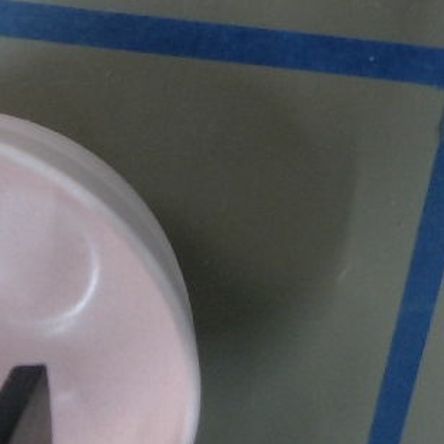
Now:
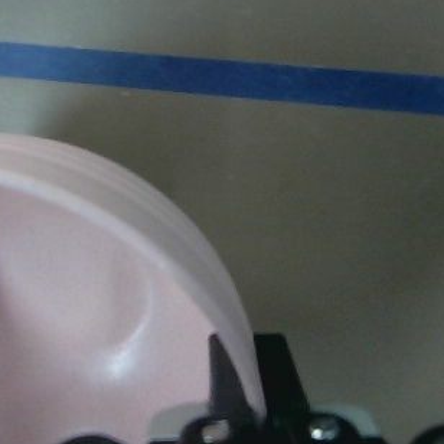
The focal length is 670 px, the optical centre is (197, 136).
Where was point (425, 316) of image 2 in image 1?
[218, 255]
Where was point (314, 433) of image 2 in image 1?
on the gripper
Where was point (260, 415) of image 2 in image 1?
on the gripper
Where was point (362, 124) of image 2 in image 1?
[154, 69]
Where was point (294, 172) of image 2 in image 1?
[91, 115]
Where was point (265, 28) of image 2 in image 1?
out of view
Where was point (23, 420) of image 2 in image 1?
out of view
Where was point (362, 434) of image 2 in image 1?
on the gripper
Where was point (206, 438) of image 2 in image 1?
on the gripper
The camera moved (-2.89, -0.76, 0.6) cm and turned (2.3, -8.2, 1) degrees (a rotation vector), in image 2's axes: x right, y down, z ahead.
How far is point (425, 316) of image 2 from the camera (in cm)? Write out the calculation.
In image 1: (218, 255)
Lens distortion: small
Corrected for the turn = (218, 255) rotated by (-2.3, 8.2, -1) degrees = (318, 284)
Shift in x = 318 - 425 = -107 px
Pixels from centre = 318 - 197 = 121 px
Depth = (focal length × move right - pixels from centre × move ahead) / shift = (670 × (-2.89) - 121 × 0.6) / (-107) = (-1936.3 - 72.6) / (-107) = -2008.9 / (-107) = 18.8 cm
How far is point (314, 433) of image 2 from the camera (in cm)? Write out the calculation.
In image 1: it moves with the camera, so can't triangulate
Depth ≈ 11.2 cm
